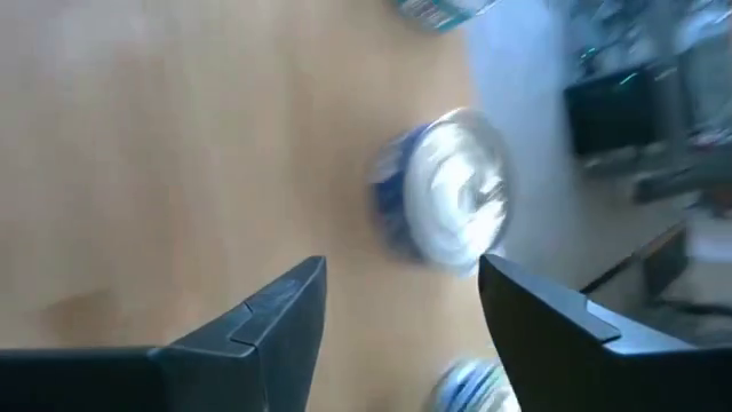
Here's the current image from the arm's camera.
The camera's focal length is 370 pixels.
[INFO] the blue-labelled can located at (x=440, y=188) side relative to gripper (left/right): Right.
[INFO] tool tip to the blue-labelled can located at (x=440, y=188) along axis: 88 mm.
